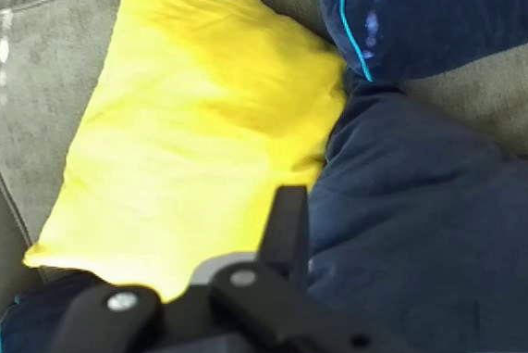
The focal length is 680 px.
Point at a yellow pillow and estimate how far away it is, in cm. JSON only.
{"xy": [215, 106], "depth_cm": 73.6}
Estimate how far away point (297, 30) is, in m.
0.795
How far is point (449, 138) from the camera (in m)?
0.742
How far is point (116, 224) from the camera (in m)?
0.778
